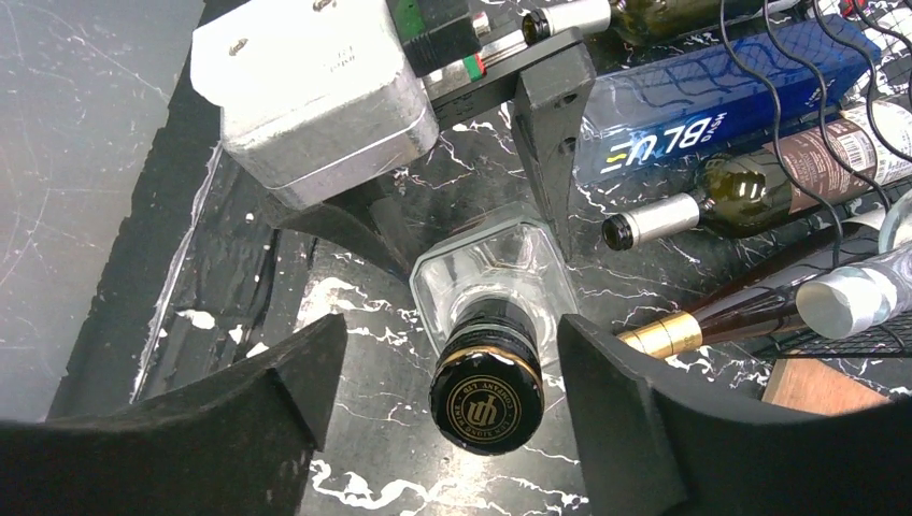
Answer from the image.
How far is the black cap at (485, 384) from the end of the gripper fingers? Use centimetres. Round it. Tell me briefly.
The black cap at (485, 384) sits 4 cm from the gripper's fingertips.

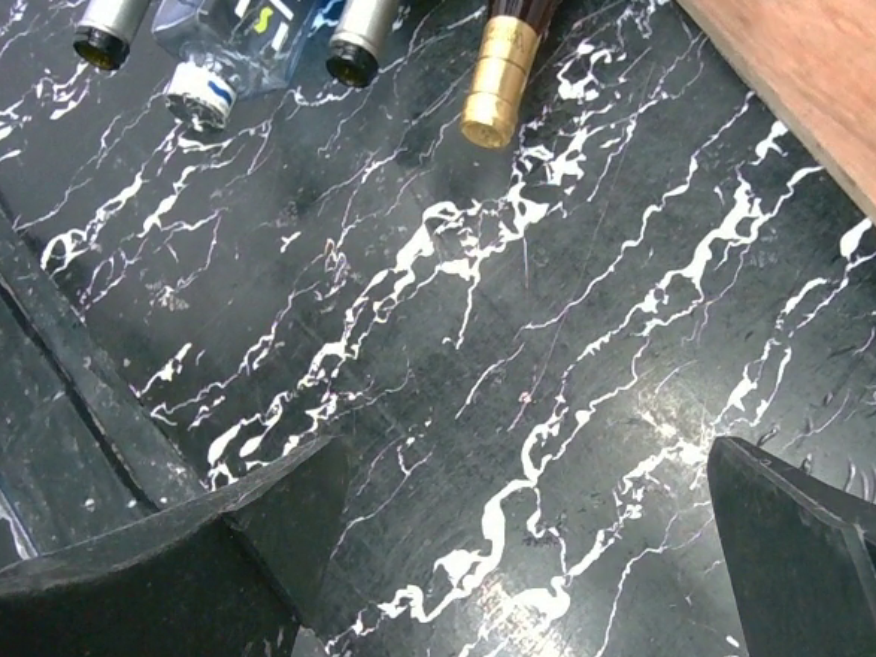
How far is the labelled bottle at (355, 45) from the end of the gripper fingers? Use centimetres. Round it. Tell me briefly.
The labelled bottle at (355, 45) sits 30 cm from the gripper's fingertips.

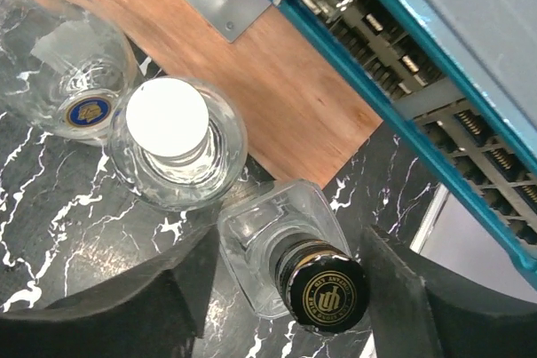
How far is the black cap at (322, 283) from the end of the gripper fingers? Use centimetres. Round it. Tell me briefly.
The black cap at (322, 283) sits 3 cm from the gripper's fingertips.

